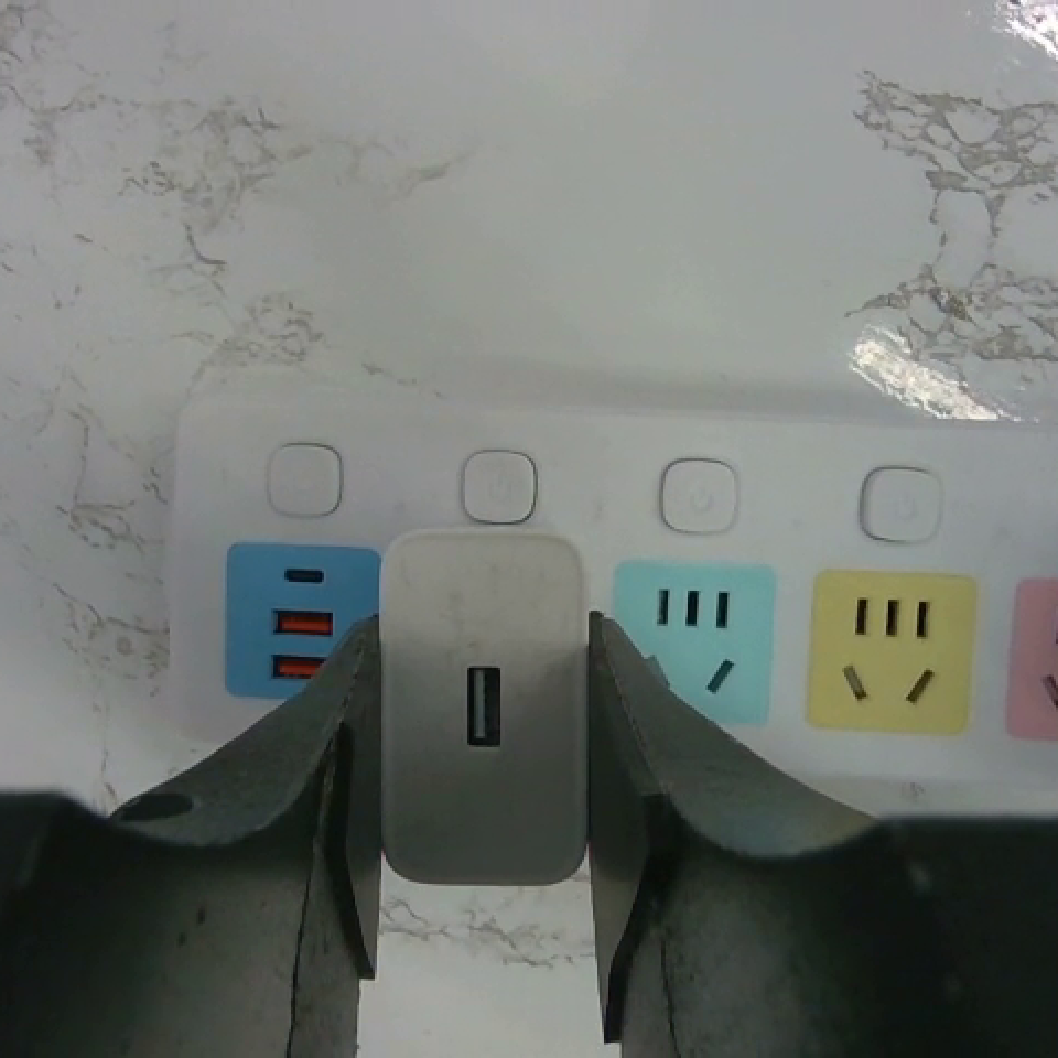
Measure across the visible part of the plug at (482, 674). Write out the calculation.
Actual size ~ 5.3 cm
Opposite edges: (482, 530), (482, 882)
Size in the image = 882 - 530 = 352 px
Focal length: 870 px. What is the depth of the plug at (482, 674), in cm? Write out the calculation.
Depth = focal length * actual size / size in the image = 870 * 5.3 / 352 = 13.1 cm
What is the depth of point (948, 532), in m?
0.186
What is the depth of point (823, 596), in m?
0.186
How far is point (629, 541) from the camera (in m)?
0.189
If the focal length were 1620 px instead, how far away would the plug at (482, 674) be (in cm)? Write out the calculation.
Depth = focal length * actual size / size in the image = 1620 * 5.3 / 352 = 24.4 cm
